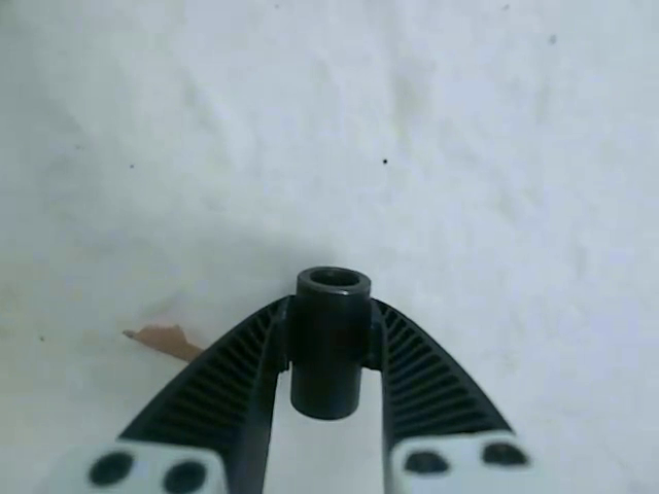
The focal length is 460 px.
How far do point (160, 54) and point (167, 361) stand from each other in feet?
0.29

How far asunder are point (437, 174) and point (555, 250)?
0.04 m

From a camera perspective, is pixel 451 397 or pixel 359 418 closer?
pixel 451 397

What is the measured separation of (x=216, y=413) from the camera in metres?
0.09

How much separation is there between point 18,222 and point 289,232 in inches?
3.03

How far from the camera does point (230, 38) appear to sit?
12.6 centimetres

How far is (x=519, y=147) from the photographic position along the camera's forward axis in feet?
0.45

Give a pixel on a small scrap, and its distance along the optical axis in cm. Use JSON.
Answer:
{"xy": [160, 341], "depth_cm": 14.0}

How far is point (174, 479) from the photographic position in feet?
0.23

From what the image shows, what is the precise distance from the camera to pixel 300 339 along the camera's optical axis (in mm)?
122

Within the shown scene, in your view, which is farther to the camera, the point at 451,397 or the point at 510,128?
the point at 510,128

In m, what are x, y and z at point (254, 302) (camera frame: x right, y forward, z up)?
(-0.026, 0.140, -0.017)

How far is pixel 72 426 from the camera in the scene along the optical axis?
14.4 centimetres

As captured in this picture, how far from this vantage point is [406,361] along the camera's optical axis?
103 mm

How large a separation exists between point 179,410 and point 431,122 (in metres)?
0.10

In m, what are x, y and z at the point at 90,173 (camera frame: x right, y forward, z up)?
(-0.070, 0.131, 0.021)

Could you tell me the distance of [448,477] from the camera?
0.235 ft

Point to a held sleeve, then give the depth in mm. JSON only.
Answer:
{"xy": [330, 345], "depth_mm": 118}
